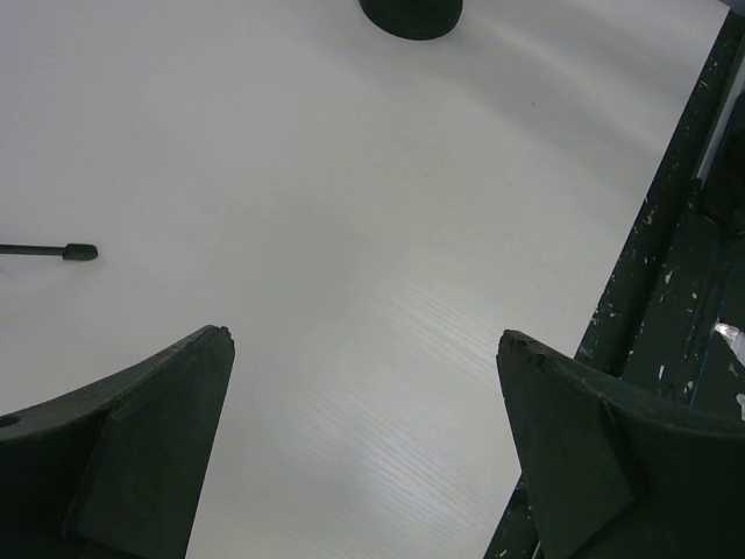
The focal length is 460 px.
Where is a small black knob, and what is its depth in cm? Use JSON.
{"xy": [417, 20], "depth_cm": 47.8}
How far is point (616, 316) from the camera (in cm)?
41.7
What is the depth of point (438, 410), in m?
0.35
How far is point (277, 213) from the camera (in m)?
0.39
